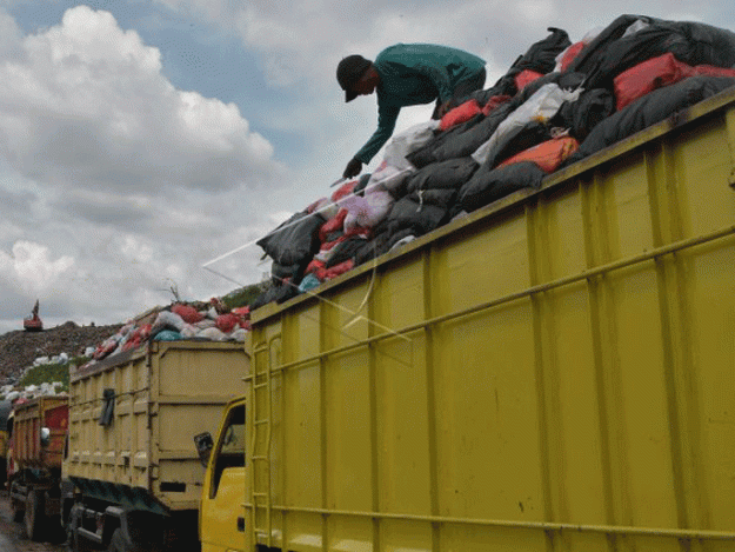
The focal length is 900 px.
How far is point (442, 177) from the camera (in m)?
4.508
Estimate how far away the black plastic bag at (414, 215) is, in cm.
449.6
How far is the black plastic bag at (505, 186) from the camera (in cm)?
374.6
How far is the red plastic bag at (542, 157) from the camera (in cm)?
364.8
